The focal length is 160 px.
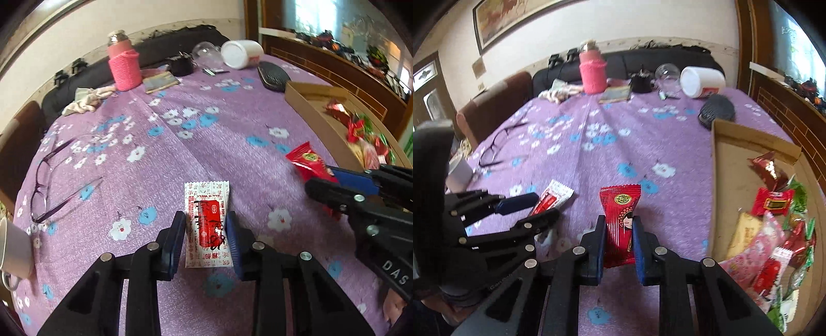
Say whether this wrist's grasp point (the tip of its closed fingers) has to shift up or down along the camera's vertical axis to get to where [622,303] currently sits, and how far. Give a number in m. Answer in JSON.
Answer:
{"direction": "down", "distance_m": 0.069}

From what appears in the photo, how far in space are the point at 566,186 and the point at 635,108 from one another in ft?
0.816

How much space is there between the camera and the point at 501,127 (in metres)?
0.421

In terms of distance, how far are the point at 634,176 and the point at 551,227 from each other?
11.4cm

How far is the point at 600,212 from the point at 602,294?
0.086 metres

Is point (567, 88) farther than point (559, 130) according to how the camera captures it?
Yes

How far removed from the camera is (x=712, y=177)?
0.174 m

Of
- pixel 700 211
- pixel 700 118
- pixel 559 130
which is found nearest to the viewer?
pixel 700 211

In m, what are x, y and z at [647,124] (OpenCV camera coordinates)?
(0.055, -0.098, 0.272)

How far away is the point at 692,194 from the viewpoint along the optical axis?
0.165 metres

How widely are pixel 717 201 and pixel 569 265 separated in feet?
0.529

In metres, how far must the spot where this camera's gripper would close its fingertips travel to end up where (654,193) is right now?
0.063

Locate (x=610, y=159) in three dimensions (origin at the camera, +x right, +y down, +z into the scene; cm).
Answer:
(-0.9, -2.6, 21.6)

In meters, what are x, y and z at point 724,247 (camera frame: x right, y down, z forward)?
(0.102, 0.066, 0.116)

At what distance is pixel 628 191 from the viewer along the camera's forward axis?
13.0 cm

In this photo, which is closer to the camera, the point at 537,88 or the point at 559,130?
the point at 559,130

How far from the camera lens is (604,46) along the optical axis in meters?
1.134

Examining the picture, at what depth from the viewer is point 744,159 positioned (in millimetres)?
182

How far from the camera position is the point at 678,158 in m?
0.205

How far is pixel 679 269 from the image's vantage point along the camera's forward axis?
0.061 meters

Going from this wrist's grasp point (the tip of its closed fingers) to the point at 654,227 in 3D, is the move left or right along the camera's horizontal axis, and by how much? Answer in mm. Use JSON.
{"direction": "right", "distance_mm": 36}

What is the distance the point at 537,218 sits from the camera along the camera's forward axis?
0.442 ft

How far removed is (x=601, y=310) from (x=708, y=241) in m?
0.114

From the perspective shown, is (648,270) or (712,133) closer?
(648,270)

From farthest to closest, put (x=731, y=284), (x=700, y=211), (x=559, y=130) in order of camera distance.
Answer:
(x=559, y=130)
(x=700, y=211)
(x=731, y=284)

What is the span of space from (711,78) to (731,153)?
0.242 m

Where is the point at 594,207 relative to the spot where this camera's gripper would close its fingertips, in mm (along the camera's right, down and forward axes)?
(-26, -5, 44)
